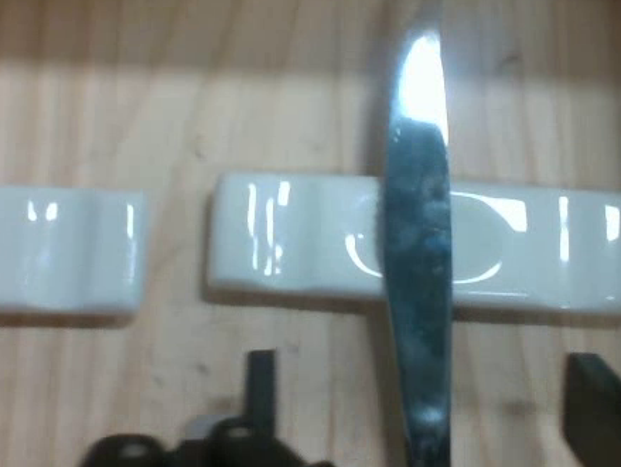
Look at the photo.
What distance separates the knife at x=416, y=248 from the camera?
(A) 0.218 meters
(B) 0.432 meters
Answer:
(A) 0.218 meters
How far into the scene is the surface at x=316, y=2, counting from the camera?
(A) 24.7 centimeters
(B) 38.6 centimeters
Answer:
(A) 24.7 centimeters
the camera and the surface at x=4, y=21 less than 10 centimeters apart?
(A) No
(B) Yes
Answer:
(A) No
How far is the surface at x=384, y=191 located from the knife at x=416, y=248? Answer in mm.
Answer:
17 millimeters
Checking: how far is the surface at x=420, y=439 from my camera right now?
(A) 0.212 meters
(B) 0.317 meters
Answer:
(A) 0.212 meters
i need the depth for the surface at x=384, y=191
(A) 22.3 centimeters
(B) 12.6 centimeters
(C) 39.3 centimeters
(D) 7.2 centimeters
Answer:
(A) 22.3 centimeters
